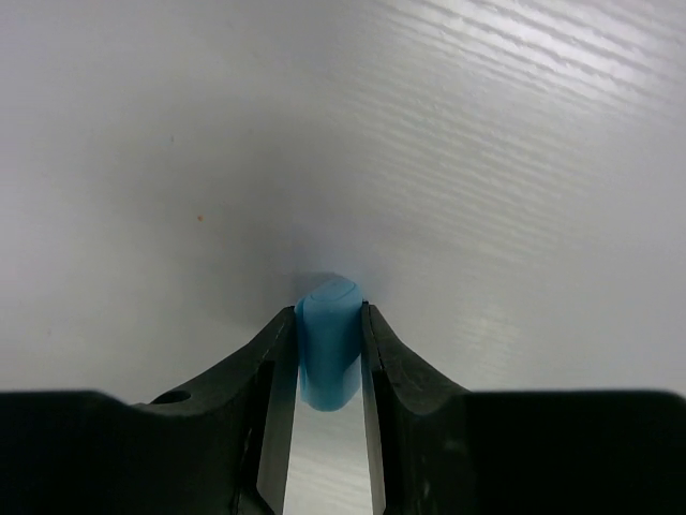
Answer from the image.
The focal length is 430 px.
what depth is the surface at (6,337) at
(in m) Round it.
0.16 m
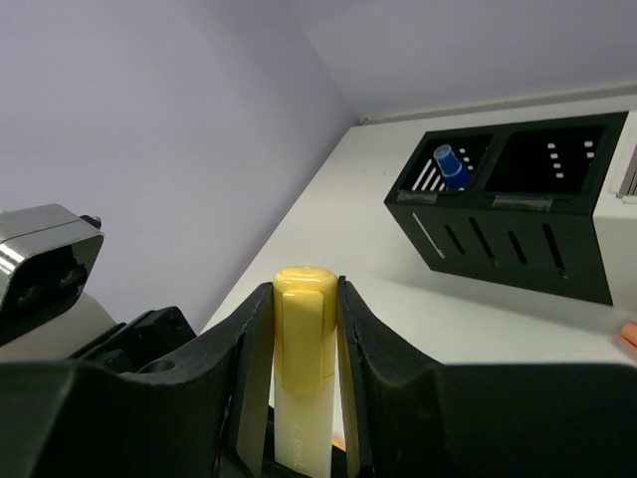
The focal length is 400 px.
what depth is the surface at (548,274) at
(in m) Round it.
0.35 m
